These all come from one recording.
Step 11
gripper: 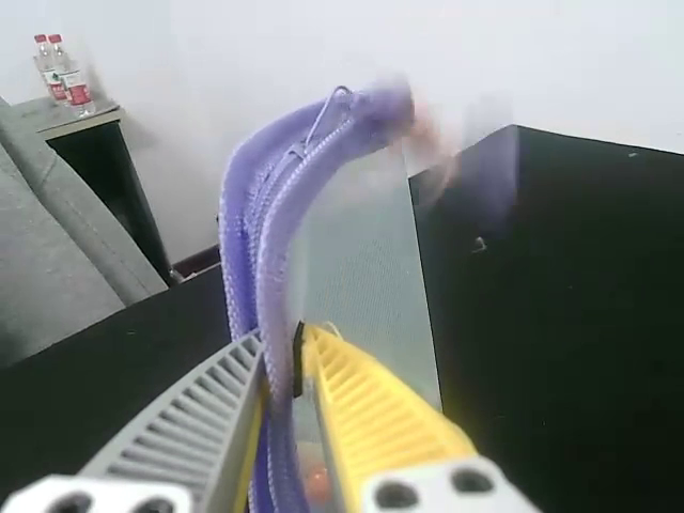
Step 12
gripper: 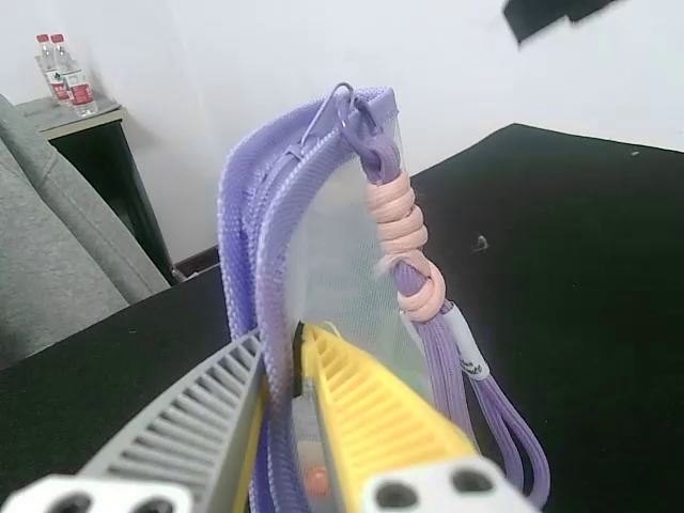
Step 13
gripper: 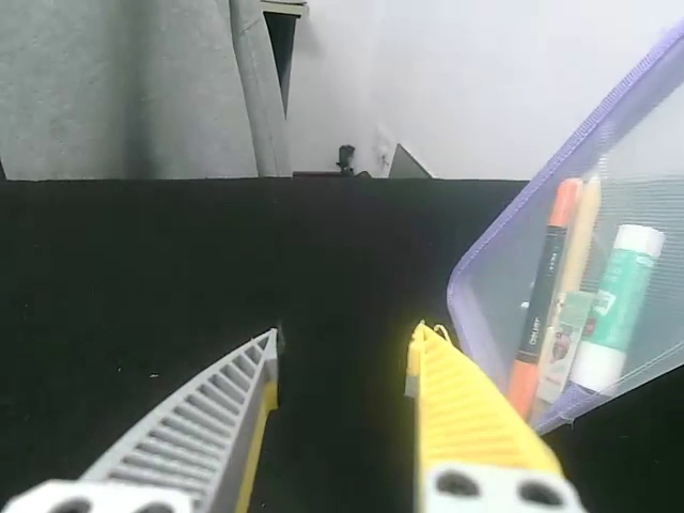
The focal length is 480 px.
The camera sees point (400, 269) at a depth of 40 cm.
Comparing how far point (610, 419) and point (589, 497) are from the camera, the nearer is point (589, 497).
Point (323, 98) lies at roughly 171 cm from the camera.
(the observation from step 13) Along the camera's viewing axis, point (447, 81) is 121 cm out.
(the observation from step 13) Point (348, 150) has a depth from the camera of 174 cm.
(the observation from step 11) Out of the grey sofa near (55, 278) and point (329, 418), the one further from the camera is the grey sofa near (55, 278).
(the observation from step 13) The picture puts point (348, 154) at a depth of 175 cm.
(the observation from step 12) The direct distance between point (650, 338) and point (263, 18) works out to 105 cm.
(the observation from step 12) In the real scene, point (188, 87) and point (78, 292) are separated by 103 cm, point to point.
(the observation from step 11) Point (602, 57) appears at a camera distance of 64 cm.
